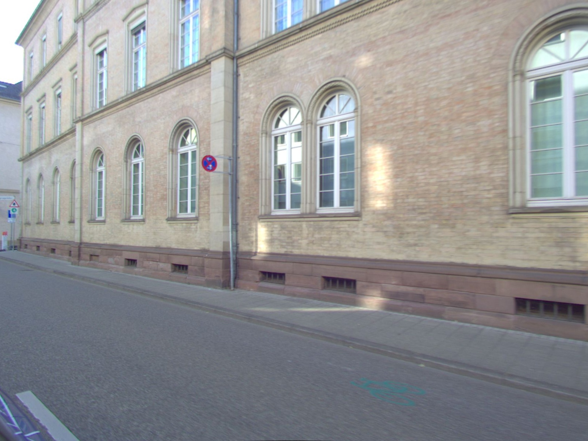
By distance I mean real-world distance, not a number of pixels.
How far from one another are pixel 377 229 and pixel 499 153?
237 centimetres

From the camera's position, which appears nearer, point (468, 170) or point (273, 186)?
point (468, 170)

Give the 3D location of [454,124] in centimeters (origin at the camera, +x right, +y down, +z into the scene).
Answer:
(269, -156, 614)

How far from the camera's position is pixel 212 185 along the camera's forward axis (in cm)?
947

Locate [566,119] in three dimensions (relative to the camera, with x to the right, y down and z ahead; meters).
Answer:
(3.97, -1.43, 5.36)

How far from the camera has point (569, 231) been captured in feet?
16.7

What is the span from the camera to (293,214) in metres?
8.55

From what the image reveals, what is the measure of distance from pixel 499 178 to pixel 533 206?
62 cm

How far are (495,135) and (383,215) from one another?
2.23 m

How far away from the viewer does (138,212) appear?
41.3 ft

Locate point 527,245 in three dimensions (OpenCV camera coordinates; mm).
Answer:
(3442, 362, 5420)

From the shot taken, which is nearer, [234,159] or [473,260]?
[473,260]

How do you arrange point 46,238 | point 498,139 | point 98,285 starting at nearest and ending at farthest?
point 498,139
point 98,285
point 46,238

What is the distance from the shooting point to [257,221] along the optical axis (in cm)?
904

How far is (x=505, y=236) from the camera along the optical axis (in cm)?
561

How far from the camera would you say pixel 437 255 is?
6245 millimetres

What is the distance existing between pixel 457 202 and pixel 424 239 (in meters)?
0.81

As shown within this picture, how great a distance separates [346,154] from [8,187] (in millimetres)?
37469

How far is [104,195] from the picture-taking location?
14.4 meters

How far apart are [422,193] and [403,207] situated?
41cm

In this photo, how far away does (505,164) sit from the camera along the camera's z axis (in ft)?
18.5

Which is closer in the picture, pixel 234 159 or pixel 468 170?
pixel 468 170

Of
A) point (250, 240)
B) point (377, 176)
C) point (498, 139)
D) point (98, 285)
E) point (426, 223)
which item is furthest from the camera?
point (98, 285)
